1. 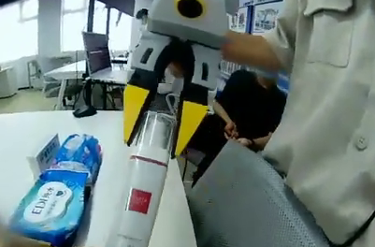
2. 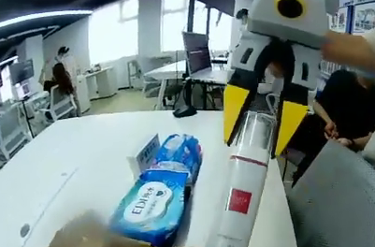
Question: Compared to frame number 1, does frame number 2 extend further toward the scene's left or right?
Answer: Left.

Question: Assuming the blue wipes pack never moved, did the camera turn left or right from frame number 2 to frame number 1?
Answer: Right.

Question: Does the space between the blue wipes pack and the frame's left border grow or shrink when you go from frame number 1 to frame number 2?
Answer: Grow.

